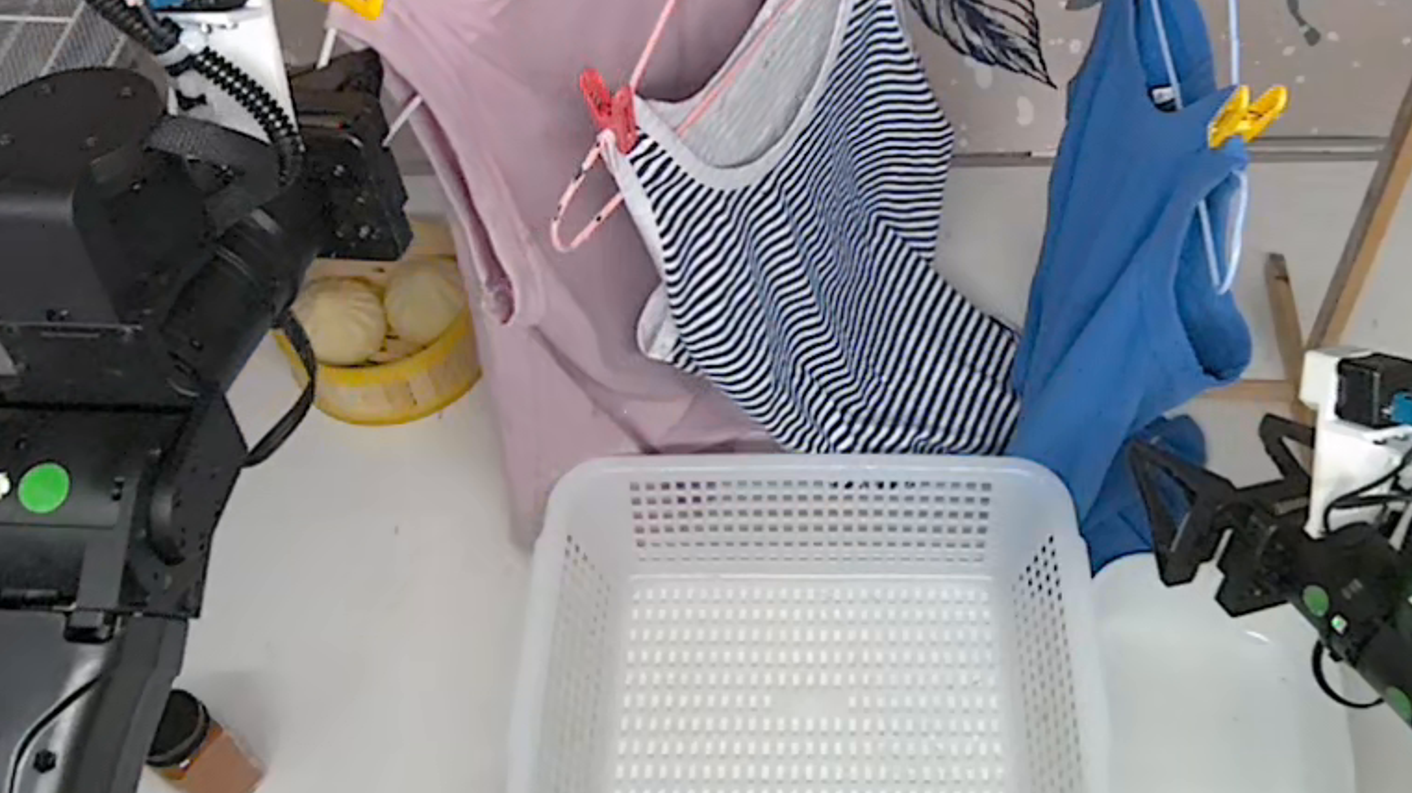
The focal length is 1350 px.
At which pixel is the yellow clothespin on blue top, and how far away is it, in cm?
(1246, 117), 63.6 cm
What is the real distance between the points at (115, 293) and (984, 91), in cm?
91.9
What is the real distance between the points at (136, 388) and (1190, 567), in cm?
49.6
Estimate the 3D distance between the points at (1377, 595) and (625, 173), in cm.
42.7
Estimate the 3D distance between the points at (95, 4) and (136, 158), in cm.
8.2
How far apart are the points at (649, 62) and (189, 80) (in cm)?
25.5
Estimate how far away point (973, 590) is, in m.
0.965
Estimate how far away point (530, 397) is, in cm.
84.6
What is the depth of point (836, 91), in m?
0.898
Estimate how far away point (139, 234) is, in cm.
43.0
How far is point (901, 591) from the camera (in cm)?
96.6
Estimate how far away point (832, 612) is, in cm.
95.5
